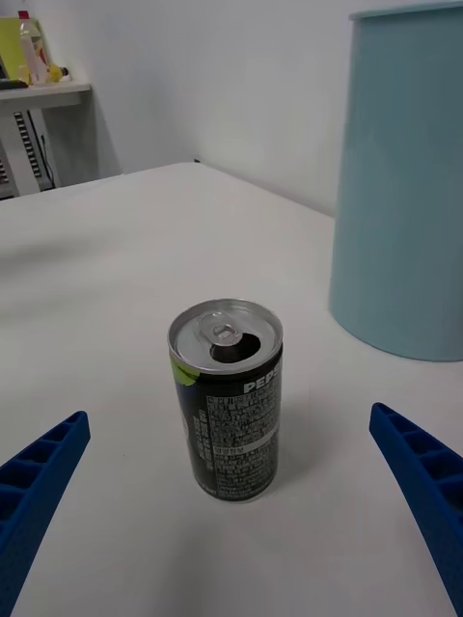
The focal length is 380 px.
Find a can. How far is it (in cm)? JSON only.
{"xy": [227, 369], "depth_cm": 15.4}
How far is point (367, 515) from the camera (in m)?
0.203
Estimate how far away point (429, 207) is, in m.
0.232
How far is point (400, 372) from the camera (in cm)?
28.8
